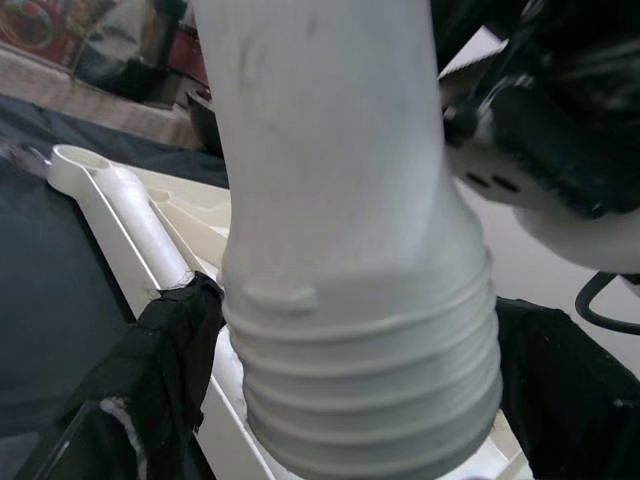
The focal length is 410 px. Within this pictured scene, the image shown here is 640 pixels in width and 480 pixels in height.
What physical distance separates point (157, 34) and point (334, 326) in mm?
1117

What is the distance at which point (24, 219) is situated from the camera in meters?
0.34

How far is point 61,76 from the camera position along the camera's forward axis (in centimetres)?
87.6

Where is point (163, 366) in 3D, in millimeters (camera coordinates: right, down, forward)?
(-26, 21, 67)

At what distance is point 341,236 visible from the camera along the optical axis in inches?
2.35

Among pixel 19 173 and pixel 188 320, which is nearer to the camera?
pixel 188 320

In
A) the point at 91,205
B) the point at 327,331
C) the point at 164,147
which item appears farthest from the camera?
the point at 164,147

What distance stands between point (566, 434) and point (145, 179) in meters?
0.47

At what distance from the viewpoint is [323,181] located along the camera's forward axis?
0.06 metres

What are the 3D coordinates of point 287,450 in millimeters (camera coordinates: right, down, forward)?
(-6, 36, 71)

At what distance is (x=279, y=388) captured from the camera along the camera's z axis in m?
0.07

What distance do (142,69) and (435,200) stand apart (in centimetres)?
109.6

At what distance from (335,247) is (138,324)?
0.136ft

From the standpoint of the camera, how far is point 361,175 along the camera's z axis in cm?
6.1

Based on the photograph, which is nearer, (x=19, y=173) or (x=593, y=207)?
(x=593, y=207)

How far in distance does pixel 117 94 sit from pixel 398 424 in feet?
3.54

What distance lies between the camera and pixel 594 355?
6.7 centimetres

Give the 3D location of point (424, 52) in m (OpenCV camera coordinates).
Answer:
(0.016, -0.029, 0.064)

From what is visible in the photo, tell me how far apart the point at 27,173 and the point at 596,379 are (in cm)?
49.9

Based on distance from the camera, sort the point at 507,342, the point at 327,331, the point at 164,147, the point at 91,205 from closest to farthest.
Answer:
the point at 327,331 < the point at 507,342 < the point at 91,205 < the point at 164,147

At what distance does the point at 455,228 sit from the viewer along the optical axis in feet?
0.21

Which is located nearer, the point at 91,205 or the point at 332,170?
the point at 332,170

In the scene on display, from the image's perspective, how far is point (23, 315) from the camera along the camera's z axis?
255 mm
